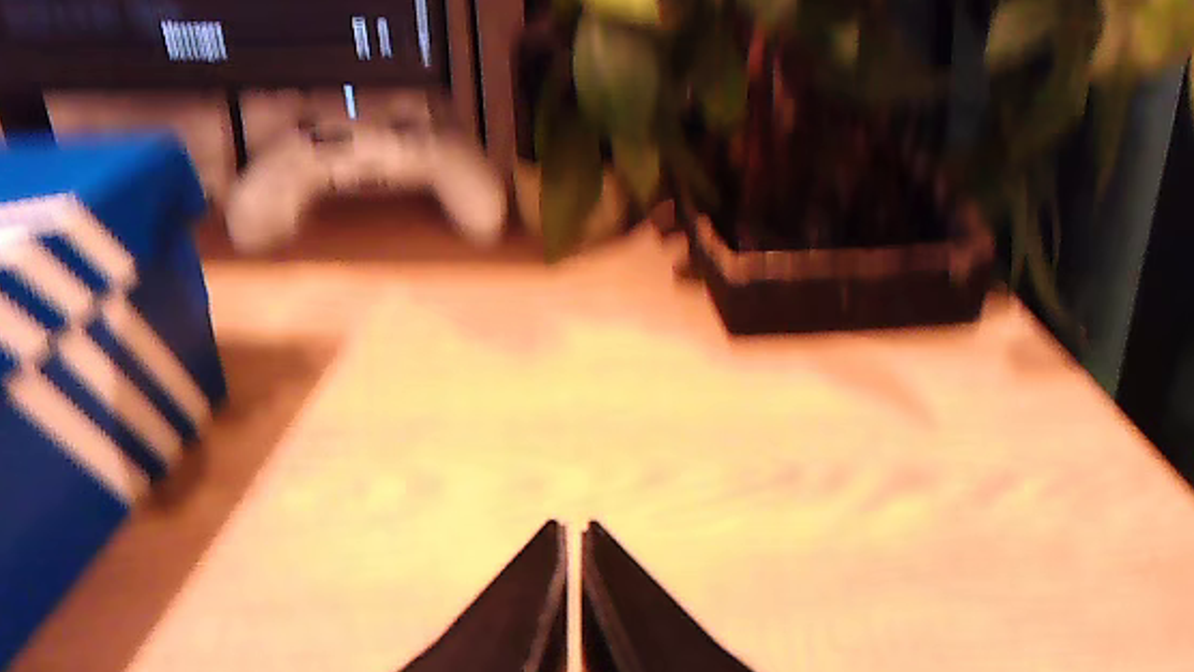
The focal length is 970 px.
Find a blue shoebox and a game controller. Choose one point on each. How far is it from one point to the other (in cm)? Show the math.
Blue shoebox: pixel (7, 381), depth ≈ 28.2 cm
Game controller: pixel (361, 166), depth ≈ 56.8 cm
Gap across the image ≈ 12.1 cm
Depth gap = 56.8 - 28.2 = 28.6 cm
Distance = √(gap across the image² + depth gap²) = √(12.1² + 28.6²) = 31.1 cm
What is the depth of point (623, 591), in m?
0.107
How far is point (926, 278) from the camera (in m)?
0.432
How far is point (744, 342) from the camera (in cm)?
45.1
